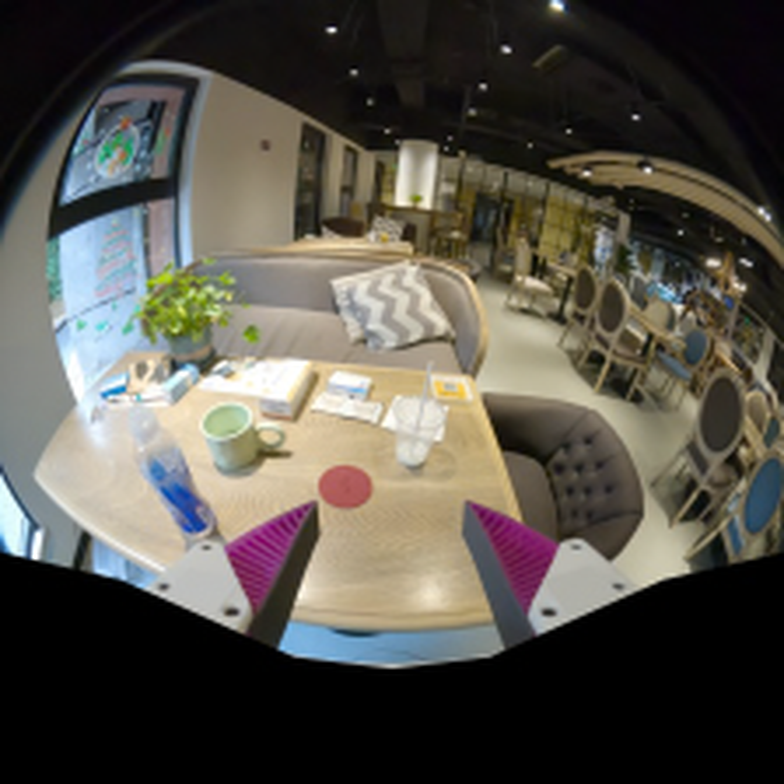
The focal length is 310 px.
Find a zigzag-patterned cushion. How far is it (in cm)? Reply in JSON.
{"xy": [397, 309], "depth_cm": 138.8}
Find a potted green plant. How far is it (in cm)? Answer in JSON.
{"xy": [180, 306], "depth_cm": 59.0}
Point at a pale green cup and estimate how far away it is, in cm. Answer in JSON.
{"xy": [232, 421], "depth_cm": 52.8}
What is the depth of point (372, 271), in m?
1.55
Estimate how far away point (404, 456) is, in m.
0.54
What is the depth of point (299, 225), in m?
3.57
